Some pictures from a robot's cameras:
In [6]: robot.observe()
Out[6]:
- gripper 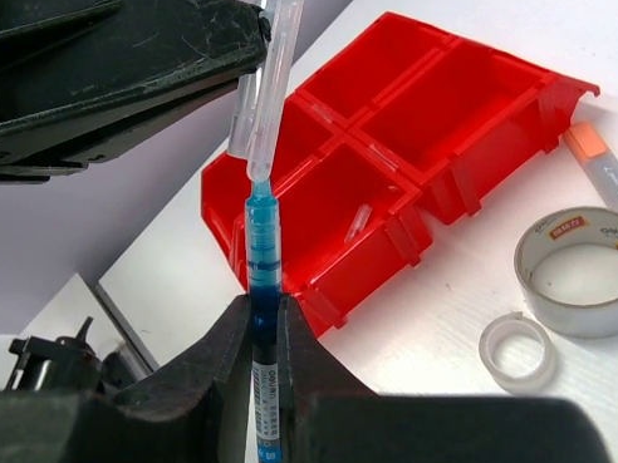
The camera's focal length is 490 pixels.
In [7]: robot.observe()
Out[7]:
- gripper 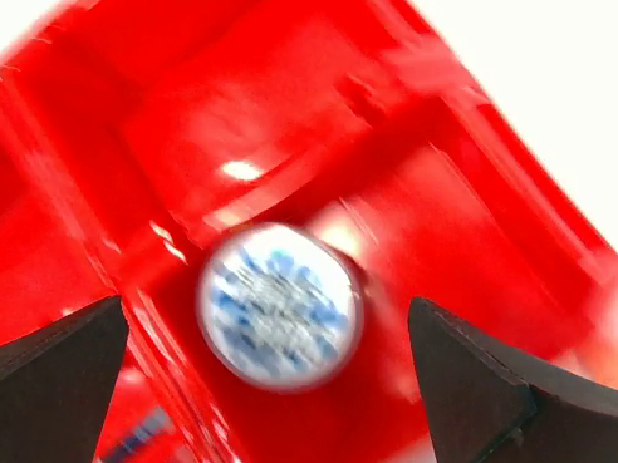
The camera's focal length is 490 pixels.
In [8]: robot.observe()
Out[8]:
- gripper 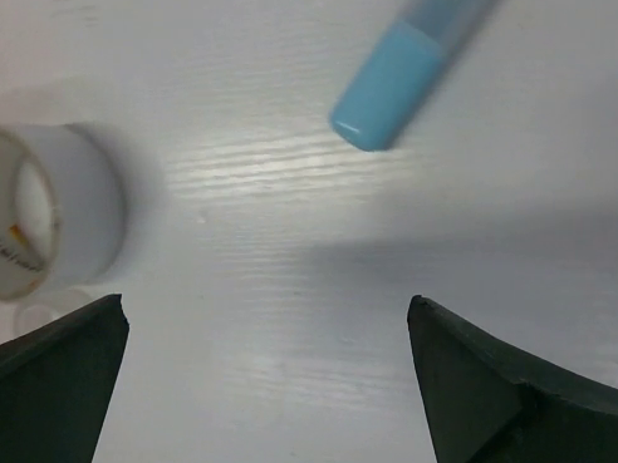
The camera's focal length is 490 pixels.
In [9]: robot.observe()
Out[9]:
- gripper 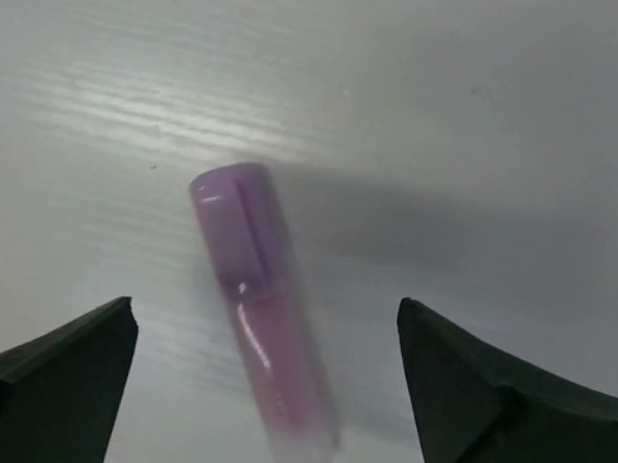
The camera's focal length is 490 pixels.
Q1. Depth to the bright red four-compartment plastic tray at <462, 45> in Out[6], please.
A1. About 48.1 centimetres

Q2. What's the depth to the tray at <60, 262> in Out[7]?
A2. About 28.2 centimetres

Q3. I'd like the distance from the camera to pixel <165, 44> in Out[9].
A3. About 16.2 centimetres

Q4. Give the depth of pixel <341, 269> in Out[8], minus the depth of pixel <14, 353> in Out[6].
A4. -17.4 centimetres

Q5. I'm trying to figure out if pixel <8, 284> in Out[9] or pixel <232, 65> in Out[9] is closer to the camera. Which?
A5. Pixel <232, 65> in Out[9]

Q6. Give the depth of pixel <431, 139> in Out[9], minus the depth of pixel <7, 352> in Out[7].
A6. 6.7 centimetres

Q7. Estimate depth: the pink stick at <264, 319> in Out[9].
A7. About 17.1 centimetres

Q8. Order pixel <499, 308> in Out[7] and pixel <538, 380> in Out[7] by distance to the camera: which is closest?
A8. Pixel <538, 380> in Out[7]

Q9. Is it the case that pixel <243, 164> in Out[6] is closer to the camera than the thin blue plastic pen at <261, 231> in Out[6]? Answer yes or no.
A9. No

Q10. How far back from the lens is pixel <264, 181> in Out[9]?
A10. About 17.0 centimetres

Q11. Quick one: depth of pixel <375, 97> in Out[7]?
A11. About 18.8 centimetres

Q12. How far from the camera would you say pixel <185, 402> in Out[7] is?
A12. About 19.0 centimetres

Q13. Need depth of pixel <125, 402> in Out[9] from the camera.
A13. About 19.6 centimetres

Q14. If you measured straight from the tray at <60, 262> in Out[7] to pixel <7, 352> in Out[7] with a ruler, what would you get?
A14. About 20.6 centimetres

